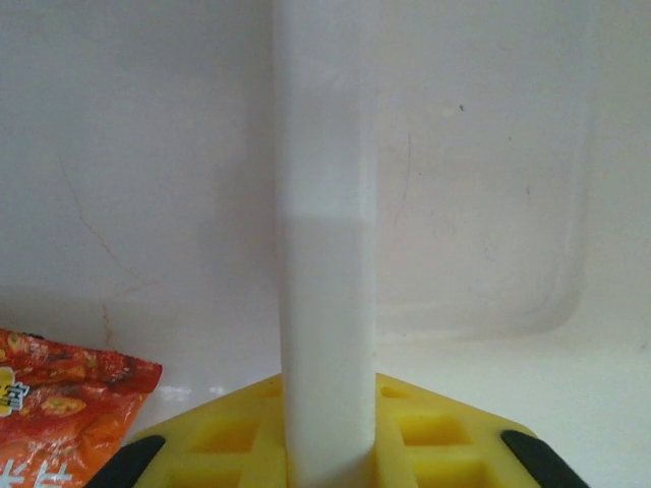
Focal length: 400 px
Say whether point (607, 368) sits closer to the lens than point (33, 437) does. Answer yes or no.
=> no
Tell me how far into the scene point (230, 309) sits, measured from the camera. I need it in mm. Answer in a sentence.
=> Seen from the camera, point (230, 309) lies at a depth of 230 mm.
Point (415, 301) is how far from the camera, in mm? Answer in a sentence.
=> The range from the camera to point (415, 301) is 251 mm.
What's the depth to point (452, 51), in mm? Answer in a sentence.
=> Point (452, 51) appears at a camera distance of 216 mm.
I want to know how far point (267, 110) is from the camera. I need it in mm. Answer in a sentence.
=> Point (267, 110) is at a depth of 217 mm.
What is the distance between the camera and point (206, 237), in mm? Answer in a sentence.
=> Looking through the camera, point (206, 237) is about 221 mm away.
